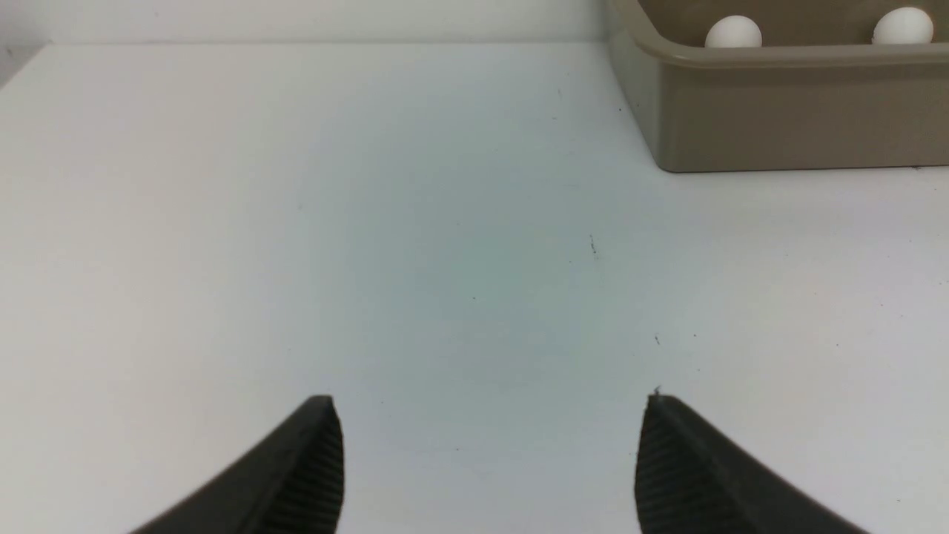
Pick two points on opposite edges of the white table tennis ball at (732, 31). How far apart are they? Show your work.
Physical span: about 3.6 cm
Edge pixels: (709, 31), (760, 31)
Span in pixels = 760 - 709 = 51 px
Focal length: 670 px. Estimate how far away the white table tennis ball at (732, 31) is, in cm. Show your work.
Distance from the camera = focal length * physical span / span in pixels = 670 * 3.6 / 51 = 47.3 cm
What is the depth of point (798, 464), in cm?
27.1
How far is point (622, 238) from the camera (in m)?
0.375
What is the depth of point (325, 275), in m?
0.350
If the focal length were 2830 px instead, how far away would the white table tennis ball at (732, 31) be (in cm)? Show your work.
Distance from the camera = focal length * physical span / span in pixels = 2830 * 3.6 / 51 = 199.8 cm
